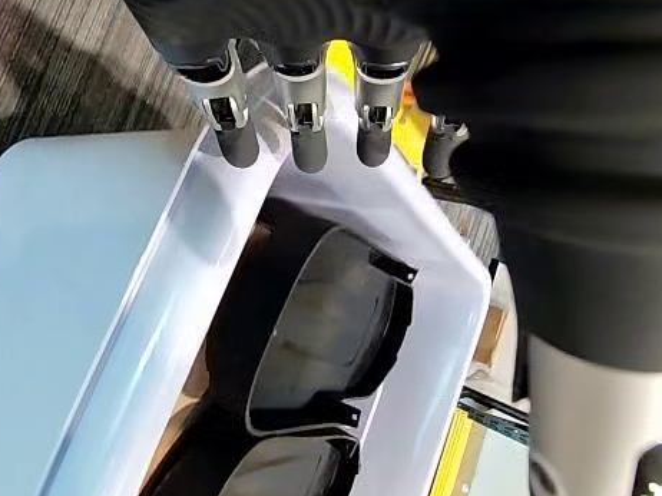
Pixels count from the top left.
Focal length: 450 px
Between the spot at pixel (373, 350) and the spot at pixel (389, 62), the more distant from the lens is the spot at pixel (373, 350).
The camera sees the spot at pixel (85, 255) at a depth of 0.221 m.
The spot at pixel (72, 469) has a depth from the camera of 0.143 m.
